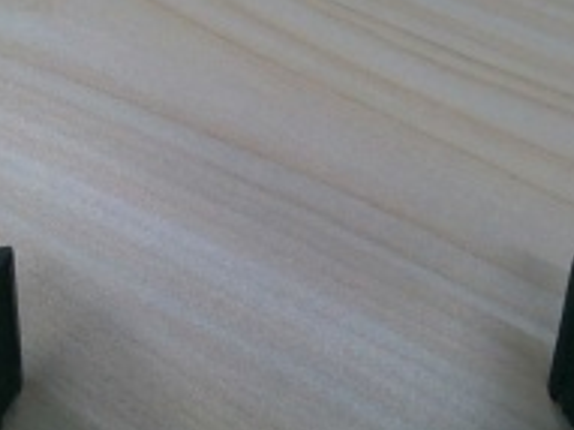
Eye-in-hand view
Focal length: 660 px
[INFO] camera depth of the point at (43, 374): 9.9 centimetres.
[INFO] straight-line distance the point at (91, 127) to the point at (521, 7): 9.5 centimetres.
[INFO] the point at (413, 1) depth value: 14.6 centimetres.
